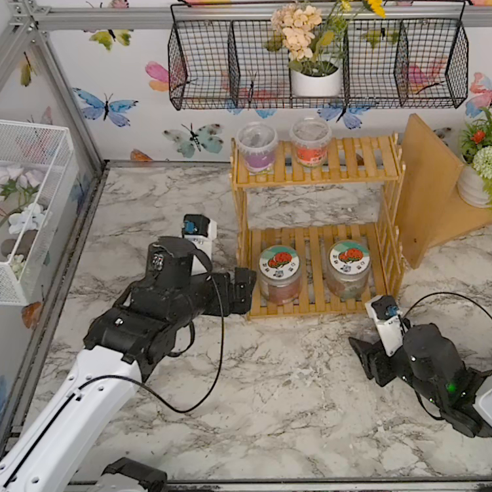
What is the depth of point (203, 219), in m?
0.707
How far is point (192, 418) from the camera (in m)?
0.849
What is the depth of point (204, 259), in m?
0.628
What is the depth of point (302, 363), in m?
0.911
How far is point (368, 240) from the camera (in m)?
1.070
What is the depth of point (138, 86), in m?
1.105
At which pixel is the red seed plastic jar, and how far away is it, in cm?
(311, 135), 80.5 cm
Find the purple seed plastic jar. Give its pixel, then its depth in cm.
(257, 139), 80.1 cm
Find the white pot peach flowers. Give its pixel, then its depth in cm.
(314, 73), 94.5 cm
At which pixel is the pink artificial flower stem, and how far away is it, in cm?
(9, 189), 76.2 cm
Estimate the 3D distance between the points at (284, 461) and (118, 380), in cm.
41.3
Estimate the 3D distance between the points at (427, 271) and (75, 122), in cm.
86.1
